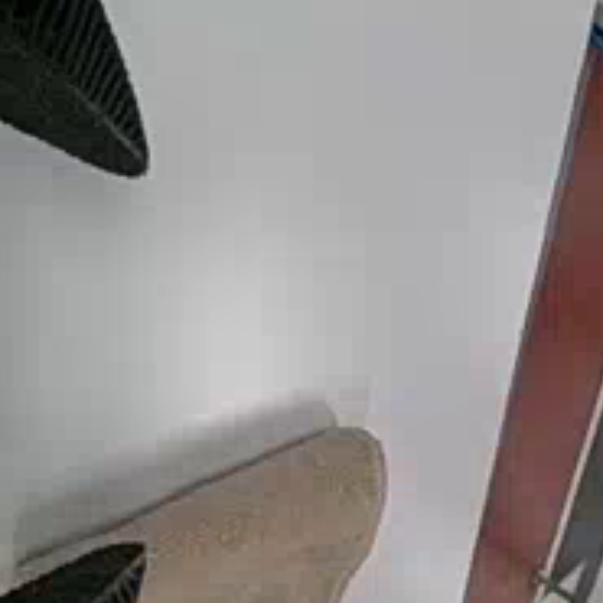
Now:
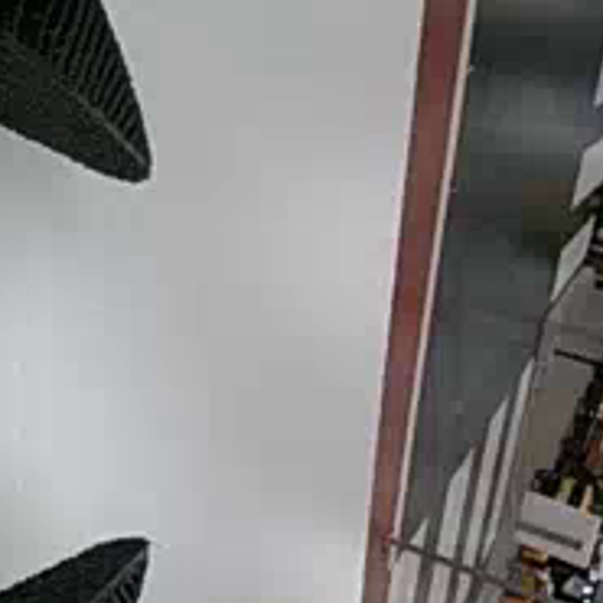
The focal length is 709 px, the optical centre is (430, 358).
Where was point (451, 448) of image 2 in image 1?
out of view
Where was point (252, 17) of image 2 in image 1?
[367, 133]
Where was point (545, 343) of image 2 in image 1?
out of view
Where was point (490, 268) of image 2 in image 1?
out of view
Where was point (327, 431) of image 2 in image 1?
[423, 501]
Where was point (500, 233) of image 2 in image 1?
out of view
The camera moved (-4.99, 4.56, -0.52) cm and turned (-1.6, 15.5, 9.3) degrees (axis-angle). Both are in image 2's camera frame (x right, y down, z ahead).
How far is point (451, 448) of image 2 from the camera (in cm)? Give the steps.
Match in image 1: out of view, so can't triangulate
Depth by eye: about 435.4 cm
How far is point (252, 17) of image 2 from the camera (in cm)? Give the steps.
Match in image 1: (367, 133)
Lens distortion: small
With the camera's turn undone = (367, 133) rotated by (1.6, -15.5, -9.3) degrees = (121, 125)
Shift in x = 121 - 252 = -131 px
Pixels from centre = 121 - 430 = -309 px
Depth = (focal length * move right - pixels from centre * move ahead) / shift = (709 * (-4.99) - (-309) * (-0.52)) / (-131) = (-3537.91 - 160.68) / (-131) = -3698.59 / (-131) = 28.2 cm
